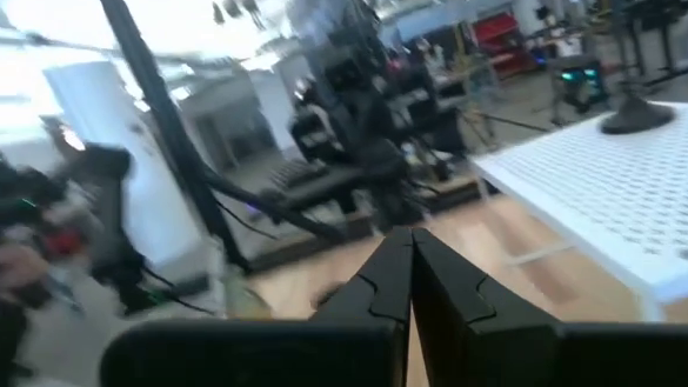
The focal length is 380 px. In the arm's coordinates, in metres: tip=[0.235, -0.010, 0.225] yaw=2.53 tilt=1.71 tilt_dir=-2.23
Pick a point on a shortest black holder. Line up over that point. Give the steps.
Shortest black holder: at (639, 117)
Going straight down, the gripper lands: below the picture
Offset right in the picture ≈ 0.246 m
Offset up in the picture ≈ 0.283 m
Picture right, in the arm's axes = (cos(yaw), sin(yaw)) = (cos(2.53), sin(2.53)) = (-0.819, 0.574)
Picture up, in the arm's axes = (-sin(yaw), cos(yaw)) = (-0.574, -0.819)
Move = offset right * picture right + offset up * picture up = 0.246 * (-0.819, 0.574) + 0.283 * (-0.574, -0.819) = (-0.364, -0.091) m
Target = tip + move = (0.235, -0.010) + (-0.364, -0.091) = (-0.129, -0.101) m
Length of the move = sqrt((-0.364)^2 + (-0.091)^2) = 0.375 m
Lined up to begin with (within 0.02 m)? 0.375 >= 0.02, so no
